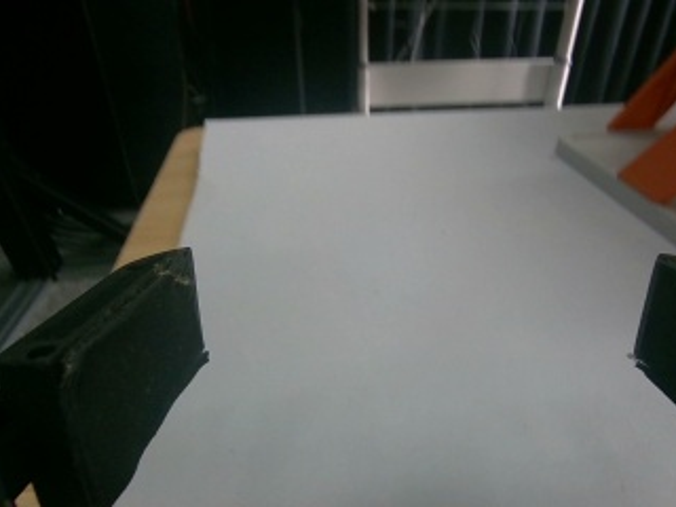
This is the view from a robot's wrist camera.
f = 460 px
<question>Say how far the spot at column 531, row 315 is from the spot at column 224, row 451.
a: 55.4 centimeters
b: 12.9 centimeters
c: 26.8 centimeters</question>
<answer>b: 12.9 centimeters</answer>
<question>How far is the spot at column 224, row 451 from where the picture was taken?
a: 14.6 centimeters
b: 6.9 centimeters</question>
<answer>a: 14.6 centimeters</answer>
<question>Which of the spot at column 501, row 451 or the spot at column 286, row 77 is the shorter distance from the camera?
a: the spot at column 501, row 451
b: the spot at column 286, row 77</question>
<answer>a: the spot at column 501, row 451</answer>
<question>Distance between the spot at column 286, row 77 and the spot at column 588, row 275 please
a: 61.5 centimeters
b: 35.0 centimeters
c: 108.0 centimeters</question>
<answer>c: 108.0 centimeters</answer>
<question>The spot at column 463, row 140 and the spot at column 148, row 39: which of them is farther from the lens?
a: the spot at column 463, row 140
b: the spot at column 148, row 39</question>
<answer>b: the spot at column 148, row 39</answer>
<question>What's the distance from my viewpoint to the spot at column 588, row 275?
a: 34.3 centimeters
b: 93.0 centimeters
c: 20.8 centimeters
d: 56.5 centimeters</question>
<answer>c: 20.8 centimeters</answer>
